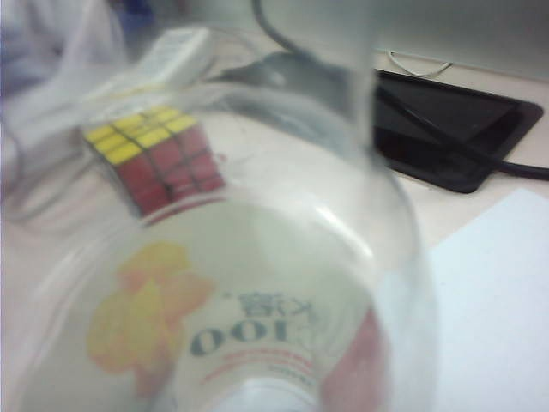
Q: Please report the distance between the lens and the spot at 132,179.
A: 21.7 centimeters
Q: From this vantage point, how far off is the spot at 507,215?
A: 21.1 centimeters
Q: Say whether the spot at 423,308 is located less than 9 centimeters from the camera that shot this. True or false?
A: false
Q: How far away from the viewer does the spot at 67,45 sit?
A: 35.9 centimeters
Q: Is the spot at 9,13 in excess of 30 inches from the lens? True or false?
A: false
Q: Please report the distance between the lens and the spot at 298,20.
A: 44.6 centimeters
